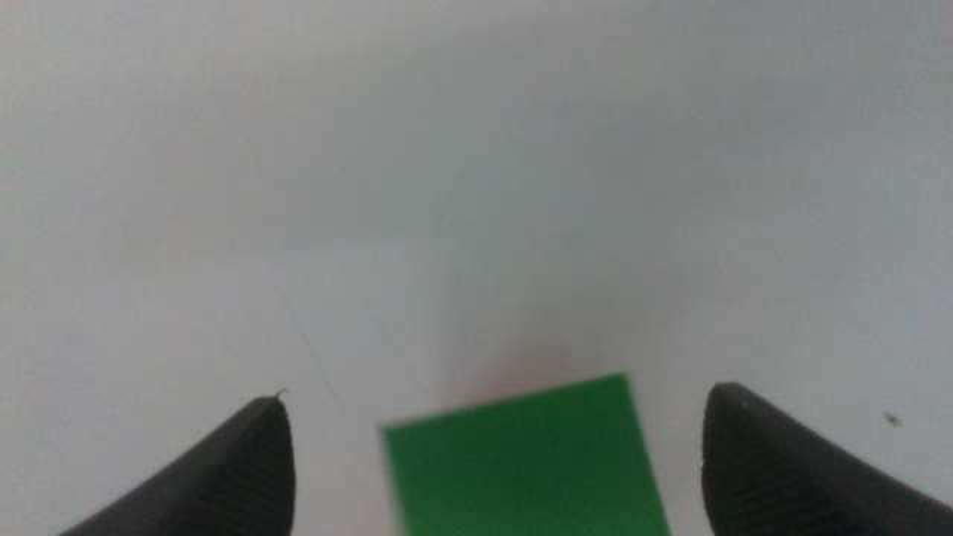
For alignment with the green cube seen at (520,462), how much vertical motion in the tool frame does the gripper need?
0.014 m down.
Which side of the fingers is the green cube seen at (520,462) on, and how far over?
0.004 m to the right.
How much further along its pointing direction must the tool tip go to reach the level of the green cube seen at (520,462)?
0.010 m.
